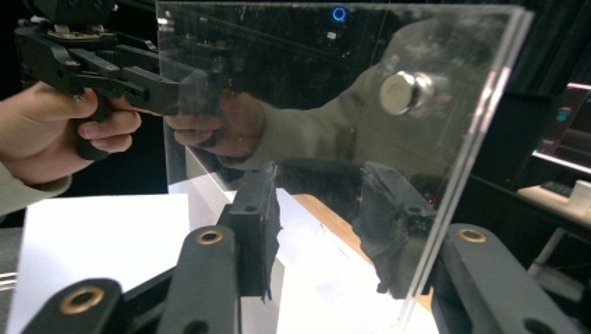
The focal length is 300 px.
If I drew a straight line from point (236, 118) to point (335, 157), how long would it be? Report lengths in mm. 82 mm
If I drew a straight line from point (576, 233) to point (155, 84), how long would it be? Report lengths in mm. 1195 mm
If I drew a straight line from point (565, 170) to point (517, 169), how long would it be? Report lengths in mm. 181 mm
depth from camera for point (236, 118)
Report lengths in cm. 14.9 cm
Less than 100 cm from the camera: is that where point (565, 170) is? no
